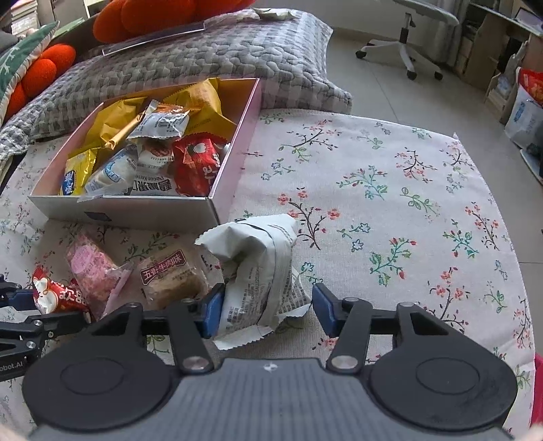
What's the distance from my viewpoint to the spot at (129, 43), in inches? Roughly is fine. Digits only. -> 14
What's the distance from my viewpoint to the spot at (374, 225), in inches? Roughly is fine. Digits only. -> 8
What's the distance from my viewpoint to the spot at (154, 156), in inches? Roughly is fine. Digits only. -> 7
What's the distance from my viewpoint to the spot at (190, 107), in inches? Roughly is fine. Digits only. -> 9
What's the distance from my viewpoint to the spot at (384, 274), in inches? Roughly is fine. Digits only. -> 7
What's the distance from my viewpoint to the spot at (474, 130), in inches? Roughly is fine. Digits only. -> 35
